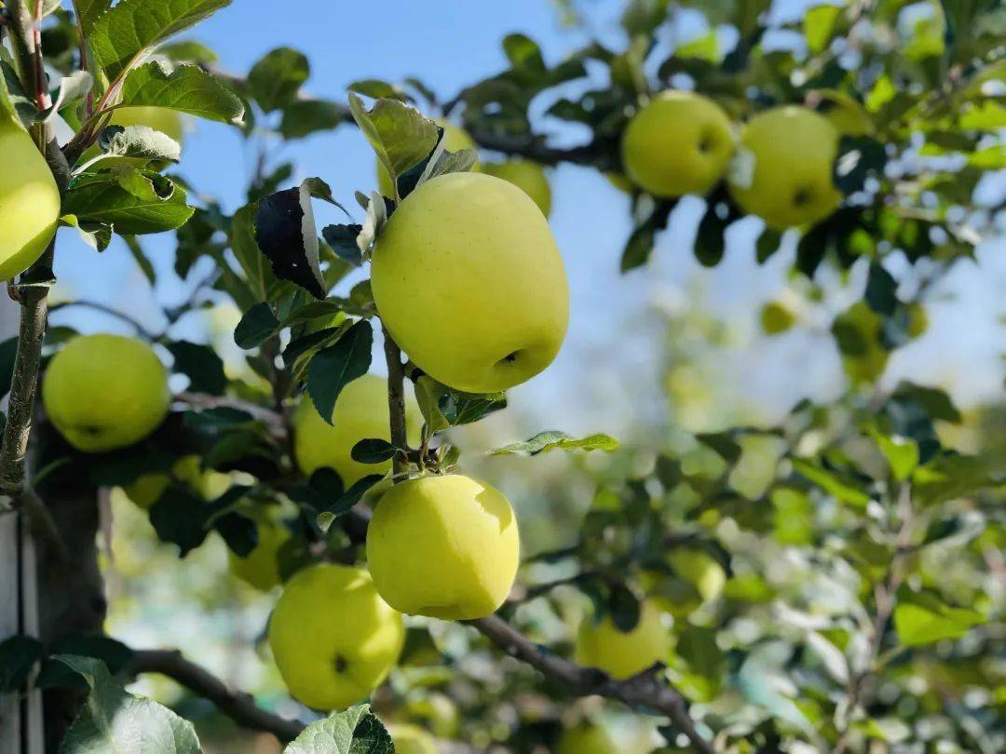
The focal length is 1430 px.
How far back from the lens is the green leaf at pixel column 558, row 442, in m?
Approx. 0.580 m
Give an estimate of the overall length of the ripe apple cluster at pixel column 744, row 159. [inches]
Approx. 5.7 in
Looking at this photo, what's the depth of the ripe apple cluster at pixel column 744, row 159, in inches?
Approx. 38.4 in
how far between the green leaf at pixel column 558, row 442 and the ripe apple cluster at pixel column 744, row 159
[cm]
Approx. 45.5 cm
